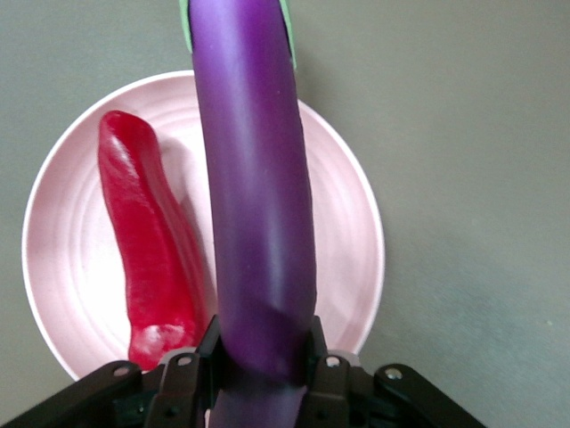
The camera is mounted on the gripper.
Q1. Compute the depth of the spot at <176, 210> in camera coordinates.
A1. Estimated at 7.3 inches.

Q2. distance from camera to the spot at <398, 293>?
A2. The camera is 8.1 inches from the spot at <398, 293>.

Q3. Can you tell how far the spot at <377, 79> is from the camera?
A3. Depth: 7.9 inches.

Q4. Figure out the depth difference between the spot at <456, 192> and the closer spot at <229, 133>
A4. I'd say 3.5 inches.

Q5. Between the spot at <176, 210> and the spot at <377, 79>, what's the distance?
A5. About 5.4 inches apart.

Q6. What's the camera depth reading for the spot at <403, 18>?
A6. 7.8 inches from the camera.

Q7. Could you estimate how far the spot at <387, 339> is from the camera?
A7. Approximately 8.1 inches.

